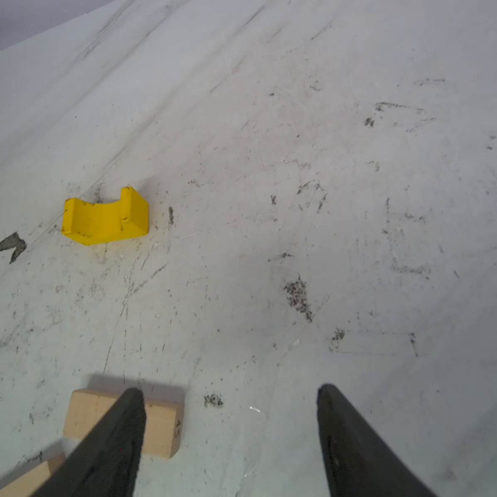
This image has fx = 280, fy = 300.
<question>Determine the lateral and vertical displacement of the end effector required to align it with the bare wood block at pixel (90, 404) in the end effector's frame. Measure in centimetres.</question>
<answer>Left: 8.9cm and down: 8.5cm.</answer>
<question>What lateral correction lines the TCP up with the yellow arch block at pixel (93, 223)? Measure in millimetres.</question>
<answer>Left: 106mm.</answer>
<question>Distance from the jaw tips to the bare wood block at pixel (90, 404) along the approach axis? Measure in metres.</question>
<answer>Roughly 0.058m.</answer>
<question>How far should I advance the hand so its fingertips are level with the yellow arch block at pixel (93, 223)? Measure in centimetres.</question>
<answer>Roughly 14.6cm.</answer>
